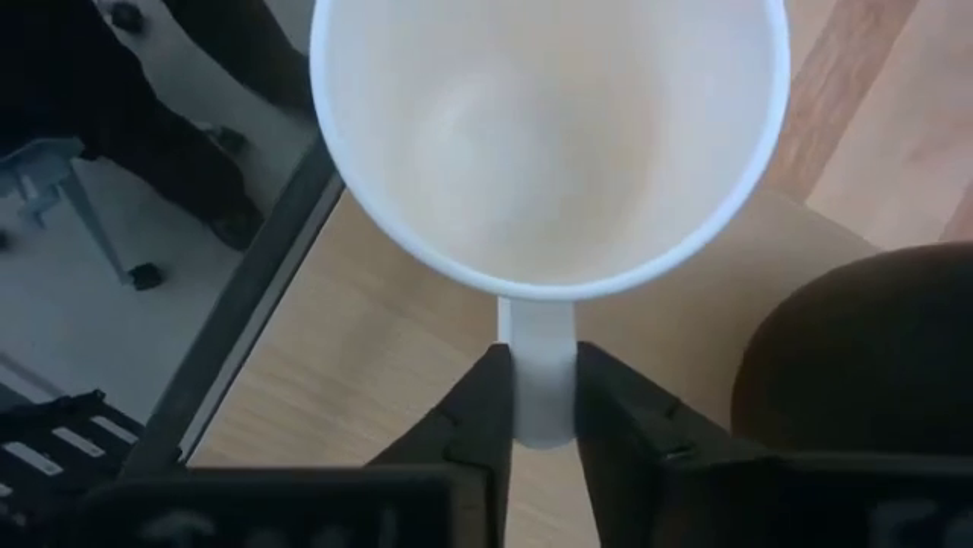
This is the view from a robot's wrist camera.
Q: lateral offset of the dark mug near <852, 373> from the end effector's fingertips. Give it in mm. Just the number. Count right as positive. 73
